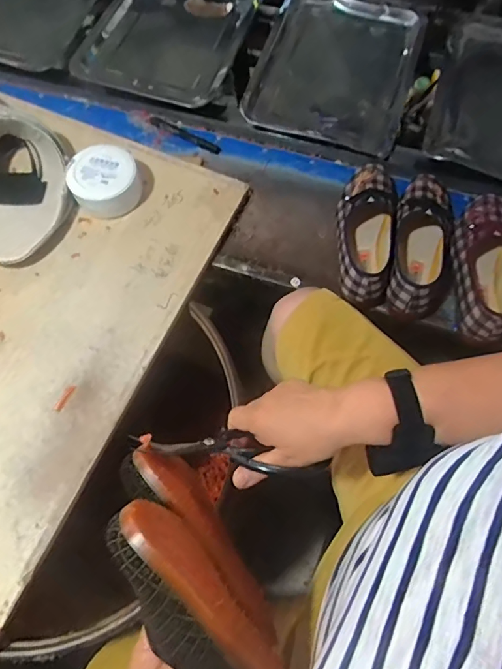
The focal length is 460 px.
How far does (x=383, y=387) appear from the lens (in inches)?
16.78

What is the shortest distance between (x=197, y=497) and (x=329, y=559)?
17.3 cm

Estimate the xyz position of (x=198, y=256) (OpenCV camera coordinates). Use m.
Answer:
(-0.077, -0.116, 0.685)

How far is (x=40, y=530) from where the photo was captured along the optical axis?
1.868ft

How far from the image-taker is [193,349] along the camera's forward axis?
1.033 metres

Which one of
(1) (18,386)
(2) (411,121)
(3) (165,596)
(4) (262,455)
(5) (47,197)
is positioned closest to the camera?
(3) (165,596)

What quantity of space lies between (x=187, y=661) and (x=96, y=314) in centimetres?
44.2

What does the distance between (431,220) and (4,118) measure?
653 mm

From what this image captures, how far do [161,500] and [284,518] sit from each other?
2.583 ft

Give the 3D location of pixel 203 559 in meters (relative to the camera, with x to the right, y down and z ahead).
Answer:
(-0.039, 0.186, 0.394)

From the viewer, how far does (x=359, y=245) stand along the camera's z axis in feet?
2.344

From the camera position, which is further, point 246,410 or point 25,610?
point 25,610

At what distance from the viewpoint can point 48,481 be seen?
23.19 inches

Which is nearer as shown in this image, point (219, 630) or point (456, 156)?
point (219, 630)

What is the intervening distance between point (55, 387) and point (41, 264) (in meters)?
0.193

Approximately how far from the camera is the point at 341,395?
0.430 m

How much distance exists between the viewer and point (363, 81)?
0.893 meters

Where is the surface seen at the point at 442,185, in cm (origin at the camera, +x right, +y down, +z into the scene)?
(31.3, -24.5, 73.9)

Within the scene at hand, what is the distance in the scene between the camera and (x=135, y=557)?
0.332 metres

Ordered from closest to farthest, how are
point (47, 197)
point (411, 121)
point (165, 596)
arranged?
point (165, 596) → point (47, 197) → point (411, 121)

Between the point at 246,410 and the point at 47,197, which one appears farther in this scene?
the point at 47,197

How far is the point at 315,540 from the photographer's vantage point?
1.121 metres

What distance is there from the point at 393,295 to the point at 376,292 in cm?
2.7
